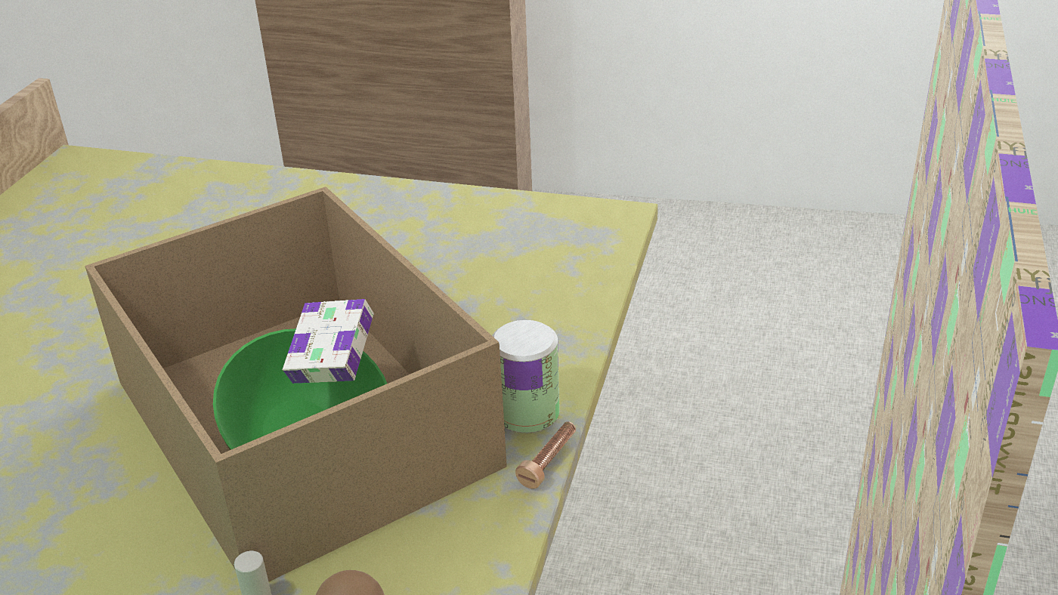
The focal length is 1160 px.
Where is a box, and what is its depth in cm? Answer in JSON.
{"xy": [329, 341], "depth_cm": 123.8}
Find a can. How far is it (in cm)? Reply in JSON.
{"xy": [529, 375], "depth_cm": 125.5}
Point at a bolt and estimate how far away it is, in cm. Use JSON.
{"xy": [535, 467], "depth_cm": 121.9}
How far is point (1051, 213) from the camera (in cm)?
337.7
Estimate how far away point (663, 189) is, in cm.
358.2
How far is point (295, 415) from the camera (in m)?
1.297
